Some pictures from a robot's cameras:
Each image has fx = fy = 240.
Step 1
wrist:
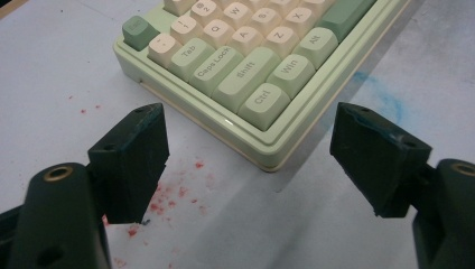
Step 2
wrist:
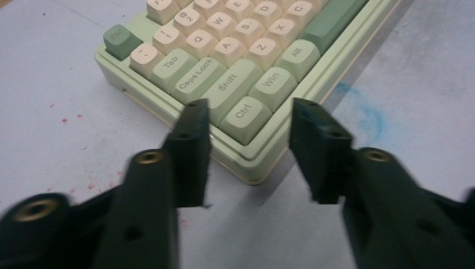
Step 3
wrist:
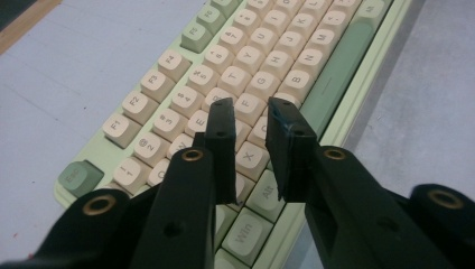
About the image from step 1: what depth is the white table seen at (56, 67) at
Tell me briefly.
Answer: The white table seen at (56, 67) appears at a camera distance of 22.0 cm.
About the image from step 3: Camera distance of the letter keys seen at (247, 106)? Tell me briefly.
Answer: Along the camera's viewing axis, the letter keys seen at (247, 106) is 14.7 cm out.
